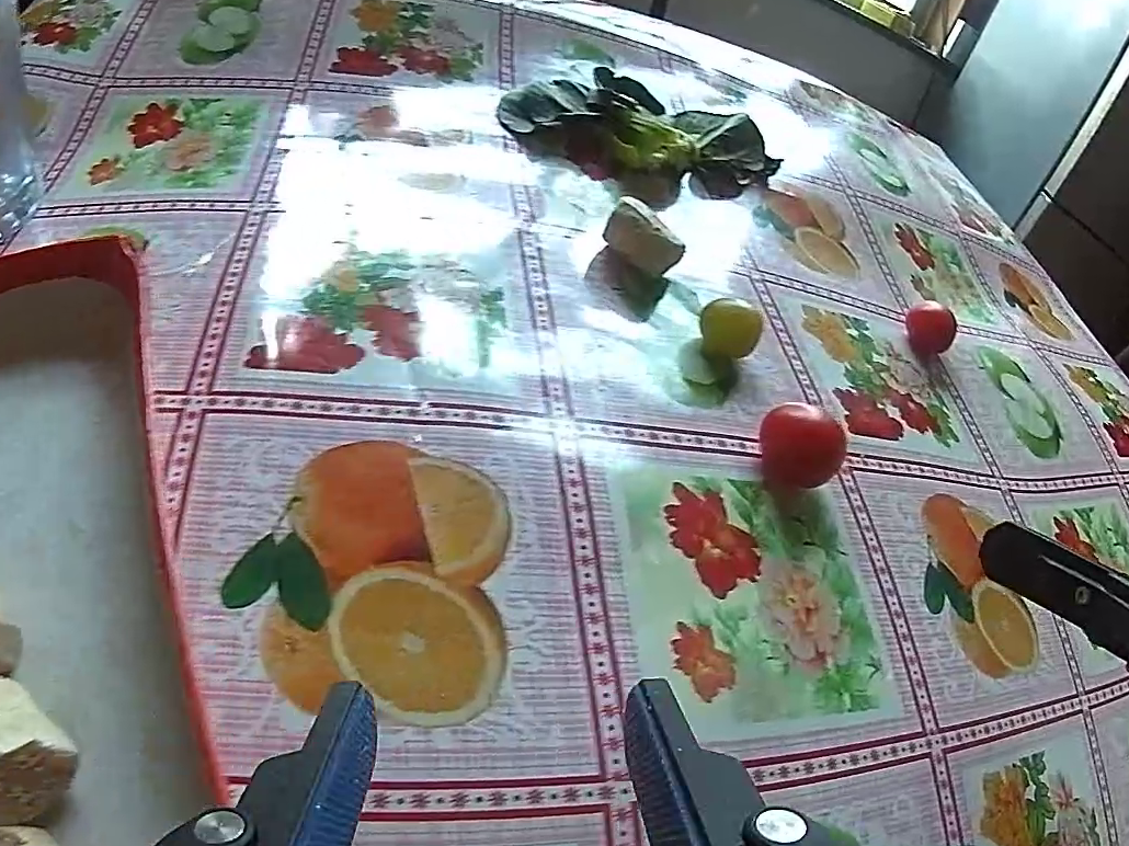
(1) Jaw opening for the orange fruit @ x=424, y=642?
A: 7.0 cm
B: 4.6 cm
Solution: B
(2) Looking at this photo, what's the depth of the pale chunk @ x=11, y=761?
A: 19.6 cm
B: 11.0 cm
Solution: B
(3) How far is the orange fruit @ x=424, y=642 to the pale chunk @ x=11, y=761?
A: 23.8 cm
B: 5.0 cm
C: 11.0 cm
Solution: C
